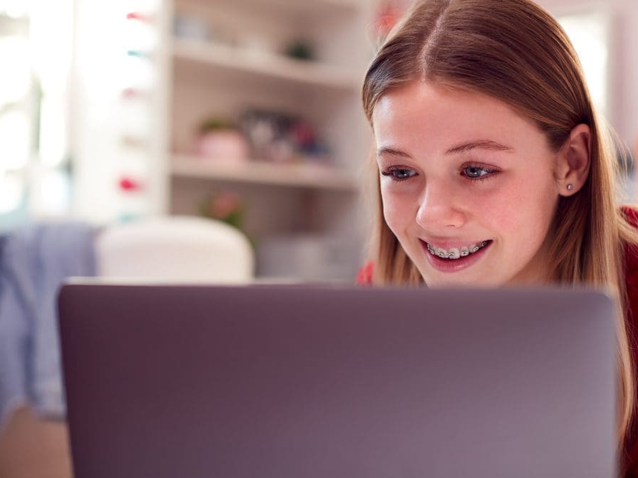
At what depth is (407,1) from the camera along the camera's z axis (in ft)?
11.8

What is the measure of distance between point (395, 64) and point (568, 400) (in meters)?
0.55

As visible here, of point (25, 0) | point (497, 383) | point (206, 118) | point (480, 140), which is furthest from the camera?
point (206, 118)

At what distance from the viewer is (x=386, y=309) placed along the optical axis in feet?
1.59

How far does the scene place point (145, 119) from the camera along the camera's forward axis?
10.2 ft

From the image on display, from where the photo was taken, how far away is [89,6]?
2.96m

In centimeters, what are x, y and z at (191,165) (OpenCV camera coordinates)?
(-51, -30, 311)

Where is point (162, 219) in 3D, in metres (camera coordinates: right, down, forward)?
(-0.38, -0.05, 1.86)

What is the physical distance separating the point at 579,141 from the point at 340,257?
8.04ft

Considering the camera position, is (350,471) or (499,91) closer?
(350,471)

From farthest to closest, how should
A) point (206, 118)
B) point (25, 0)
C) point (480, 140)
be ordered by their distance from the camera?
point (206, 118), point (25, 0), point (480, 140)

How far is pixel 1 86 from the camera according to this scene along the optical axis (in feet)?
9.07

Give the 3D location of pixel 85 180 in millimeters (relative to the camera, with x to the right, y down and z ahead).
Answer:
(-902, -227, 2973)

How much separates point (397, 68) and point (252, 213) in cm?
272

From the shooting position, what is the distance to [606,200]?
91 centimetres

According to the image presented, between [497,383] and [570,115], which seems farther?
[570,115]

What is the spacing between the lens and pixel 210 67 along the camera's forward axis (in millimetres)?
3262

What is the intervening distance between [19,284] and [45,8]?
150 centimetres

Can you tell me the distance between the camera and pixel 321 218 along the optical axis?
3.79 meters

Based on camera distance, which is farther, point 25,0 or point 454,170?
point 25,0

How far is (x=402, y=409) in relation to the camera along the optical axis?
489 millimetres

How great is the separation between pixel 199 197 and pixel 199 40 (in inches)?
26.9

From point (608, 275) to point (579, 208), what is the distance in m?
0.11
